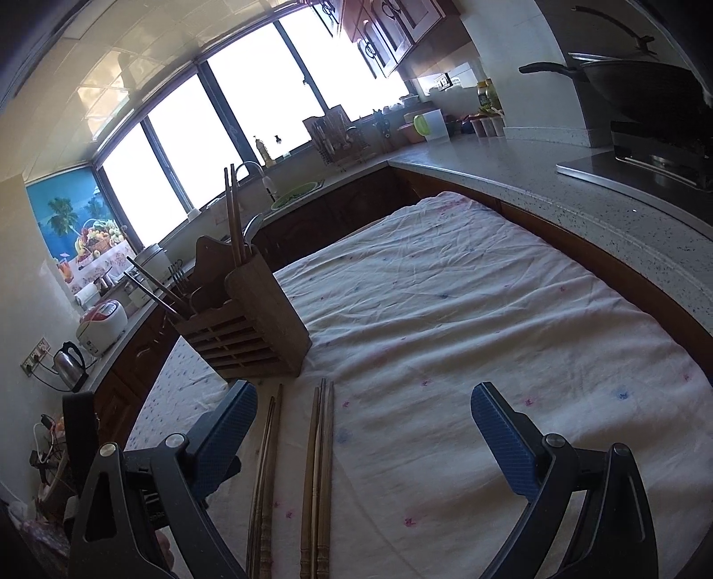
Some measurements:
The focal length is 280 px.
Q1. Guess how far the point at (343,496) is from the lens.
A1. ~16.8 cm

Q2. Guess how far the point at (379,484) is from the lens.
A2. ~16.7 cm

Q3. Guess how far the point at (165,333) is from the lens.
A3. ~120.9 cm

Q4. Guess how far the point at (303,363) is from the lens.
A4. ~31.7 cm

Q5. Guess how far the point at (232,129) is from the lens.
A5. ~155.3 cm

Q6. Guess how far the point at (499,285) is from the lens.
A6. ~27.5 cm

